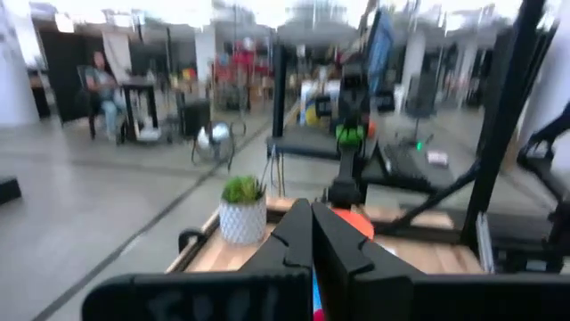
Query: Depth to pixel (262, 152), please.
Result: 3.69 meters
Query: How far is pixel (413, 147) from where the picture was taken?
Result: 1.50 meters
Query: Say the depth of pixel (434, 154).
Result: 1.40 meters
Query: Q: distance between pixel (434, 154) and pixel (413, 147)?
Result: 0.12 meters
